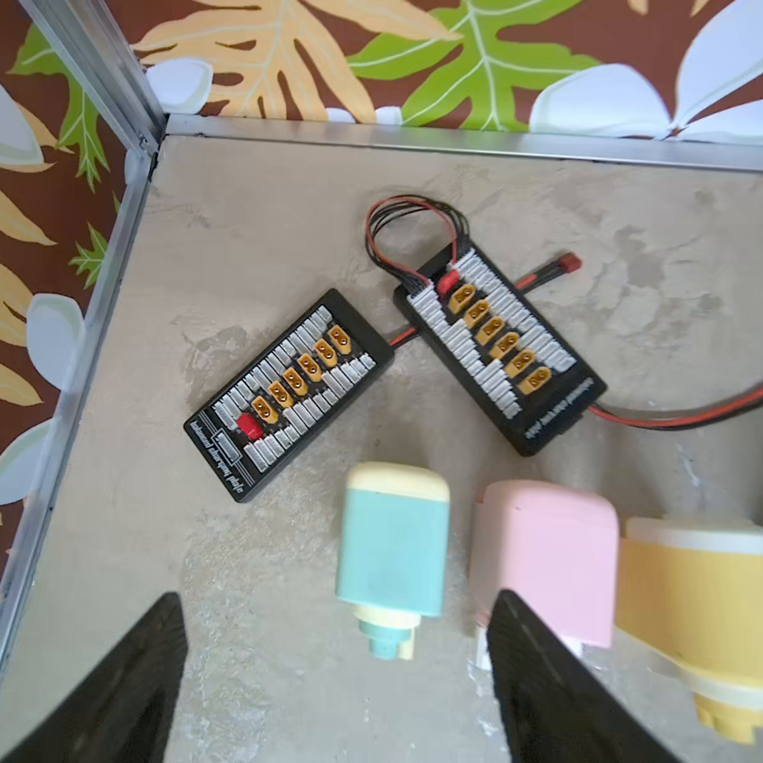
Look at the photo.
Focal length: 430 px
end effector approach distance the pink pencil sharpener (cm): 8.1
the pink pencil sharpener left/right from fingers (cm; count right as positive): +9.4
